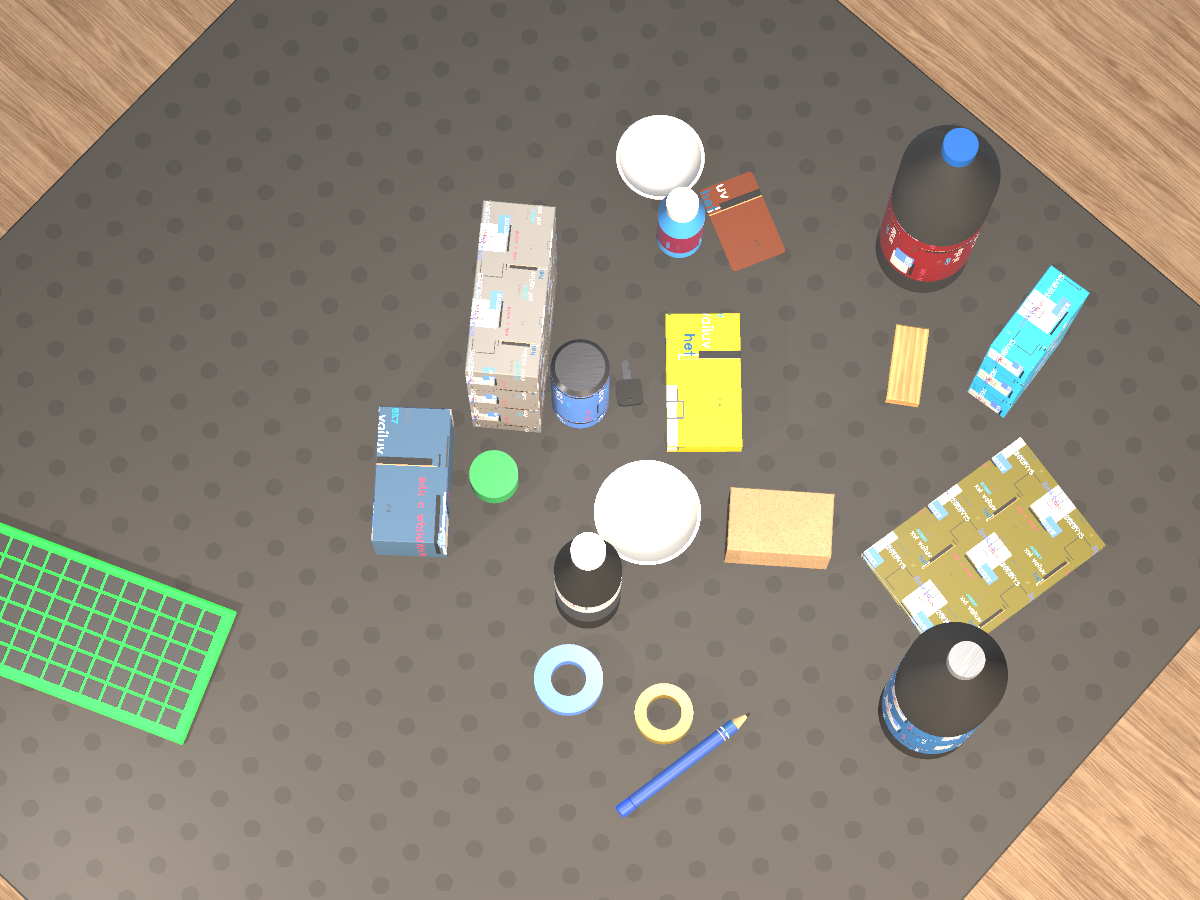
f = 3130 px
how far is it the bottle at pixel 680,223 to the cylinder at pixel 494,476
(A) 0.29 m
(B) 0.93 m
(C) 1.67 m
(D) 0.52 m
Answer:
A
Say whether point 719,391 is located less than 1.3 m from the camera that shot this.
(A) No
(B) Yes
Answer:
A
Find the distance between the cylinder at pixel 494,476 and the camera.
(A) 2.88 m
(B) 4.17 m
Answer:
A
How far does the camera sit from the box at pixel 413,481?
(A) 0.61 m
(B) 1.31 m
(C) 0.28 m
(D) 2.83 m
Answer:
D
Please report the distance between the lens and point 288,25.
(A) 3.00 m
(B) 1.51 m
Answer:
A
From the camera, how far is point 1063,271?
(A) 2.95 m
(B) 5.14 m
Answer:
A
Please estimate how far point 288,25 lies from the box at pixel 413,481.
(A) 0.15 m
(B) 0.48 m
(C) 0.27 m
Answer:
B
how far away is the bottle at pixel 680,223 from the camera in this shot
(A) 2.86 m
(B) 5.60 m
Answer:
A
